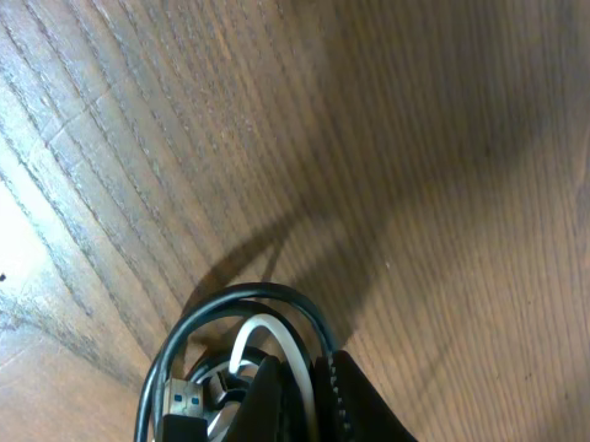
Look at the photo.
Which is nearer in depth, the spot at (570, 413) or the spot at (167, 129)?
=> spot at (167, 129)
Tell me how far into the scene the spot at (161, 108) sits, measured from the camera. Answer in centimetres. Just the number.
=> 10.6
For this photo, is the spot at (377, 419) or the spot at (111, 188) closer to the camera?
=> spot at (377, 419)
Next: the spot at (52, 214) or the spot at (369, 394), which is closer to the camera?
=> spot at (369, 394)
